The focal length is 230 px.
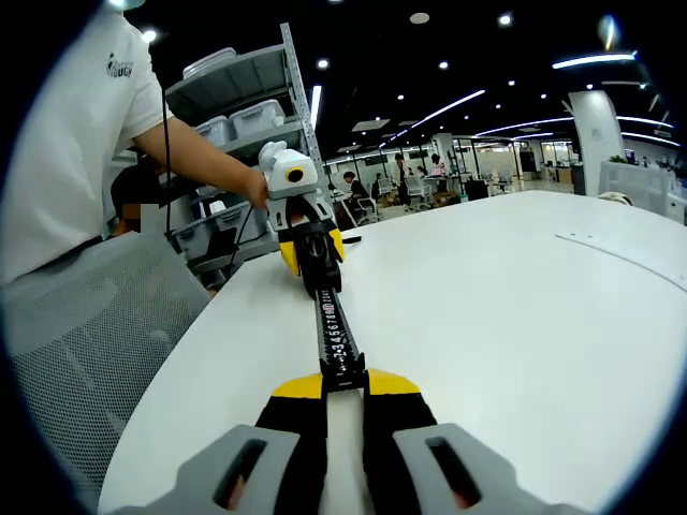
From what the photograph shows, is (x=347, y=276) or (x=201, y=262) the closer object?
(x=347, y=276)

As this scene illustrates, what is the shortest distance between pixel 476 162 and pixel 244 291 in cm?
615.7

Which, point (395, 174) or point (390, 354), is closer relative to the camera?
point (390, 354)

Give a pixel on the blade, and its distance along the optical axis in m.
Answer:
(334, 334), 0.152 m

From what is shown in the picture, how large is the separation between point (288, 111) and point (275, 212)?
3.389 m

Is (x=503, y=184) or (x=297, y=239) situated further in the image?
(x=503, y=184)

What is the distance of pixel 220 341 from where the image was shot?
213mm

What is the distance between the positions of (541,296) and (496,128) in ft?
22.870

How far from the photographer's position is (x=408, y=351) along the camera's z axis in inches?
5.83

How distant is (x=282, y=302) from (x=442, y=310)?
0.193m

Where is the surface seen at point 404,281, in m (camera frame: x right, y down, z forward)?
(0.065, 0.019, 0.253)

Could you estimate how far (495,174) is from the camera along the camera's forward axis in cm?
442.6

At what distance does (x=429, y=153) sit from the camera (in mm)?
5367

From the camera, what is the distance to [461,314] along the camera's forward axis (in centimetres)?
16.8

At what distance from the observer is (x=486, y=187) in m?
4.177

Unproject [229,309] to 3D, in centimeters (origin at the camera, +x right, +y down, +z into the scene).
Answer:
(-17.3, 6.5, 29.6)

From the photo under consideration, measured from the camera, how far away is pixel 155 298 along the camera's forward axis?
244mm

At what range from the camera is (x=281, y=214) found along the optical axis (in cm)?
31.8

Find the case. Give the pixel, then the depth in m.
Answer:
[316, 260], 0.261 m
